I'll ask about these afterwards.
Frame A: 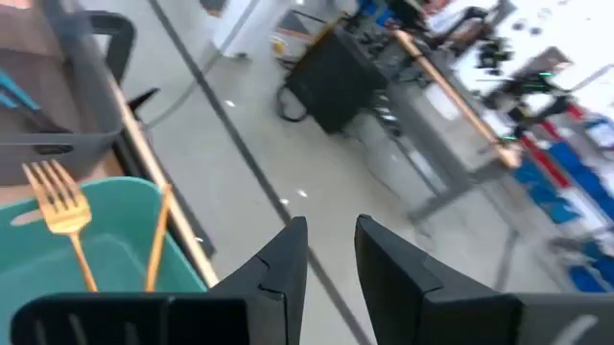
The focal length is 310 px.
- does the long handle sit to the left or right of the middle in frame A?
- left
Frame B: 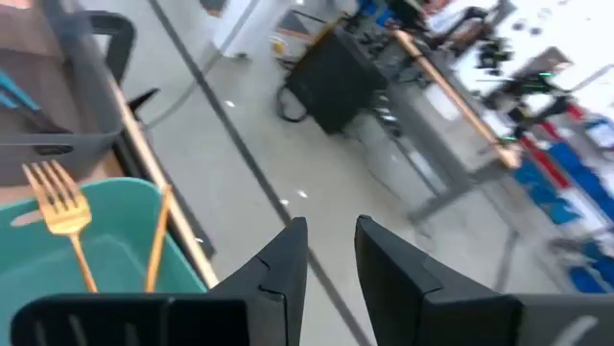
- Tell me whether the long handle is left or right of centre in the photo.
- left
